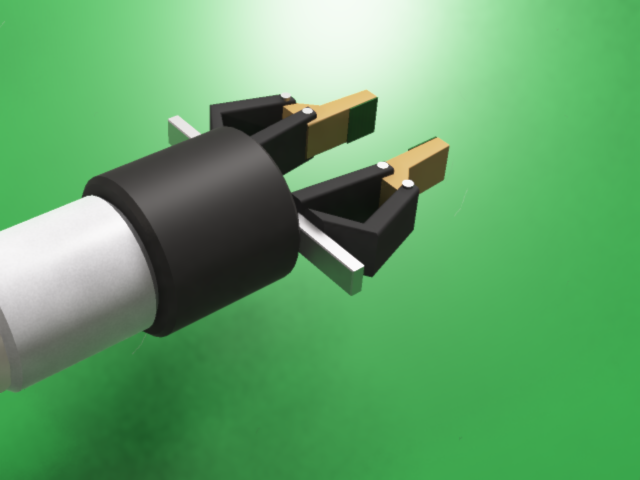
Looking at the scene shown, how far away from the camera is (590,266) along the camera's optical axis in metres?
0.587

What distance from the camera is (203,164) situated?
1.357 ft

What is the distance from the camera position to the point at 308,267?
555mm

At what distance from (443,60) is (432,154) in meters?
0.173

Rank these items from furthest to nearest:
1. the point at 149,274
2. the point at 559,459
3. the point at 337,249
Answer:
the point at 559,459 > the point at 337,249 > the point at 149,274

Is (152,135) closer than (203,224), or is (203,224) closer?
(203,224)

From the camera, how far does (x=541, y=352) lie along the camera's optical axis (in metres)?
0.560

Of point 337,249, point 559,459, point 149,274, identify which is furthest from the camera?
point 559,459

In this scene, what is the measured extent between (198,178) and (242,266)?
3.7 cm

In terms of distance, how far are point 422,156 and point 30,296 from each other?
0.581 feet

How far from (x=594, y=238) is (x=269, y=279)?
9.15 inches

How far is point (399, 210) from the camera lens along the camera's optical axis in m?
0.435

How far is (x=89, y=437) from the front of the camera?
0.498 m

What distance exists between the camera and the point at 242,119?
0.485m

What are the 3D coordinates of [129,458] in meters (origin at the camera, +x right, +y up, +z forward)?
(-0.085, -0.098, 0.498)

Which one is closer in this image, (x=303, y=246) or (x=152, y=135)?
(x=303, y=246)

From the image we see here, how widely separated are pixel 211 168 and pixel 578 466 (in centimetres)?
24.8

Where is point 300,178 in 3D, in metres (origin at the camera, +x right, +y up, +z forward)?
(-0.010, 0.032, 0.576)

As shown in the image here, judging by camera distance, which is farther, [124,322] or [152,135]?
[152,135]

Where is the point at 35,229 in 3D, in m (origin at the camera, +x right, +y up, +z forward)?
(-0.099, 0.004, 0.388)

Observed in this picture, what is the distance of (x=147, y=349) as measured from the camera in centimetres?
52.1

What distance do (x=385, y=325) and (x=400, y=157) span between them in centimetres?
11.4

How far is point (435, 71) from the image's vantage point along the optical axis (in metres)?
0.622
